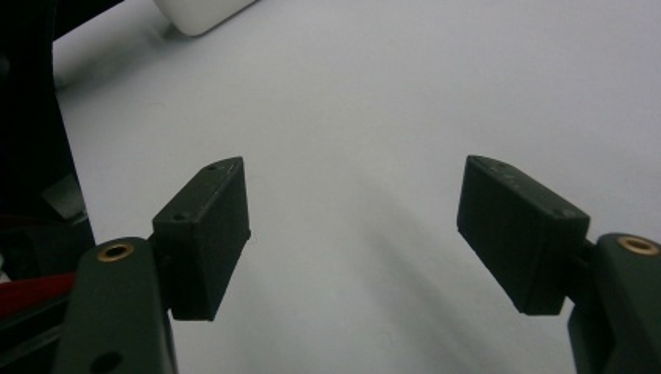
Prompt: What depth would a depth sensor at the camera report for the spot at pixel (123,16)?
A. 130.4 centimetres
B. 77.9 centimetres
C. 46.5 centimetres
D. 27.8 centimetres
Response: C

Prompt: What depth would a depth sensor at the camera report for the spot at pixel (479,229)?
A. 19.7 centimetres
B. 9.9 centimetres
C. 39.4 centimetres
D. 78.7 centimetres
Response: B

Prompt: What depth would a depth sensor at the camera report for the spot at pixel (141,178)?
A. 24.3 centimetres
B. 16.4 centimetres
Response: A

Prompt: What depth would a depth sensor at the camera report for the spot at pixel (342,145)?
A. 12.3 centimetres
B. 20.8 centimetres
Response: B

